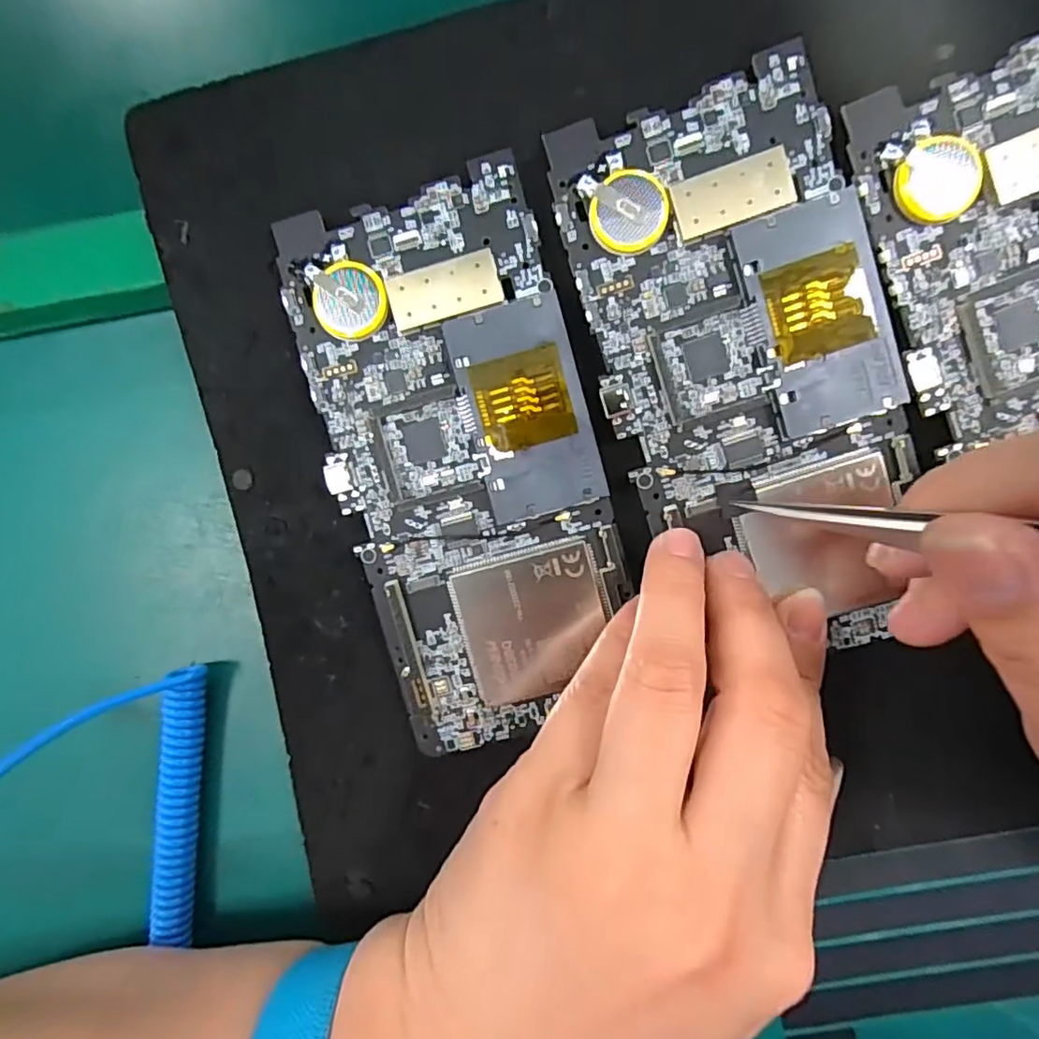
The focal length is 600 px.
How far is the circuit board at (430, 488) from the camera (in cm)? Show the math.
Edge pixels: (384, 206), (525, 733)
True span ≈ 15.3 cm
Span in pixels = √((525 − 384)² + (733 − 206)²) = 546 px
Depth = focal length × true span ÷ span in pixels = 600 × 15.3 ÷ 546 = 16.8 cm
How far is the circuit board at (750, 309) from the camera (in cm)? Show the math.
Edge pixels: (708, 83), (865, 646)
True span ≈ 15.7 cm
Span in pixels = √((865 − 708)² + (646 − 83)²) = 584 px
Depth = focal length × true span ÷ span in pixels = 600 × 15.7 ÷ 584 = 16.1 cm
